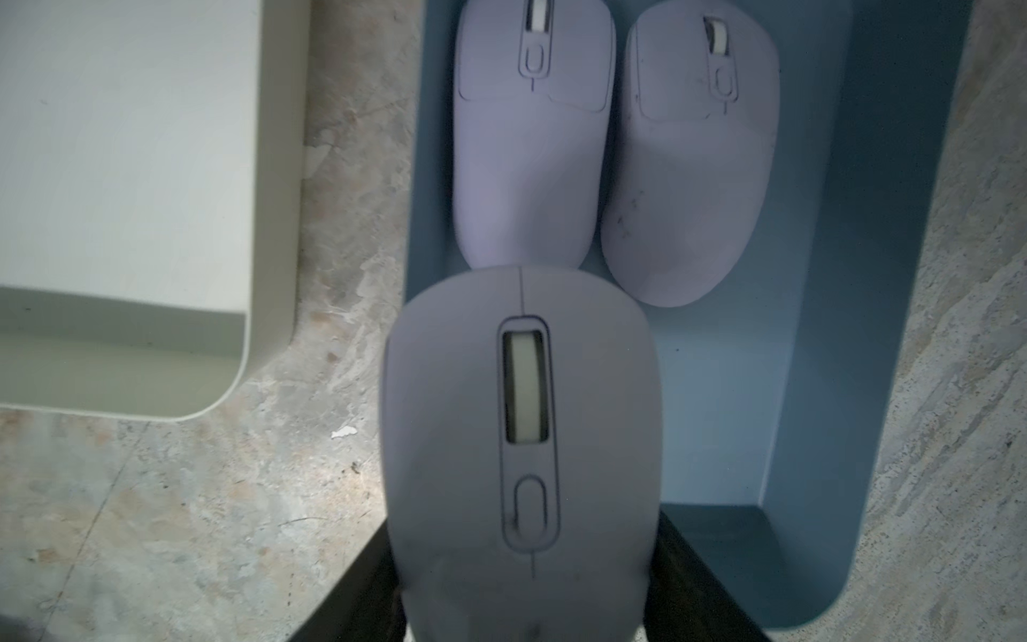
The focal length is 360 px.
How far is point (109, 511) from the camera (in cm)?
16.2
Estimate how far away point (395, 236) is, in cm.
15.7
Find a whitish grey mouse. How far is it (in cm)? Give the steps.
Location: (700, 83)
Opposite edges: (618, 143), (770, 164)
Span in pixels = √((770 − 618)² + (164 − 143)²) = 153 px
Actual span ≈ 5.6 cm
Distance = focal length × actual span ÷ span in pixels = 360 × 5.6 ÷ 153 = 13.2 cm
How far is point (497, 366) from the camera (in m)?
0.072
